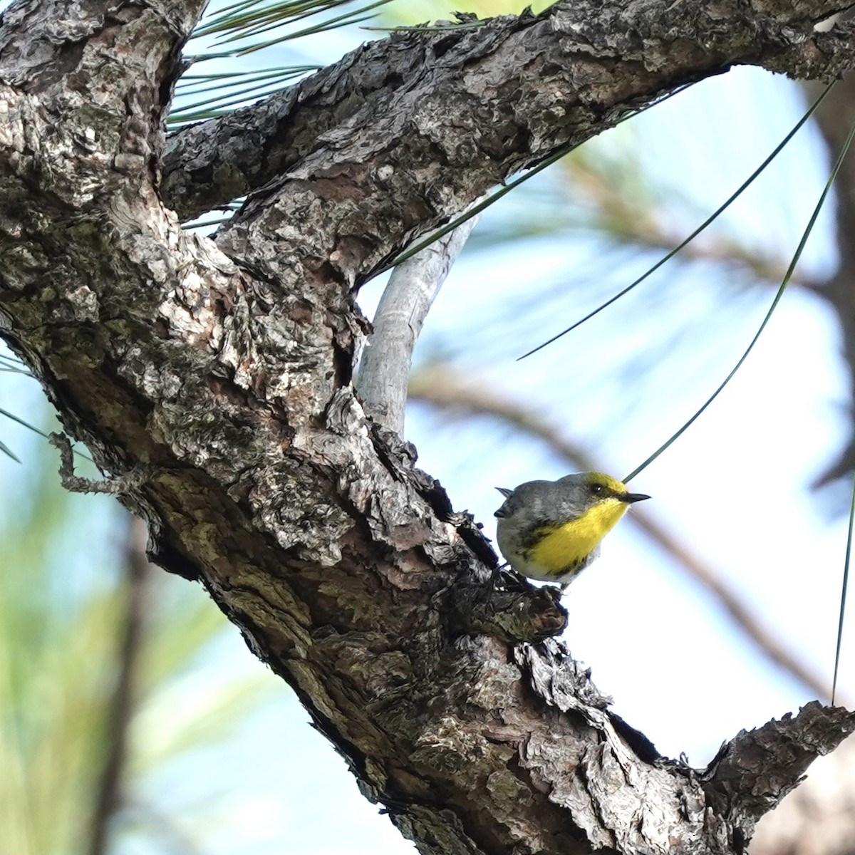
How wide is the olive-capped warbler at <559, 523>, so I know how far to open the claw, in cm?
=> 5.0 cm
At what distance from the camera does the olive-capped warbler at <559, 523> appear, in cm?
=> 80.3 cm
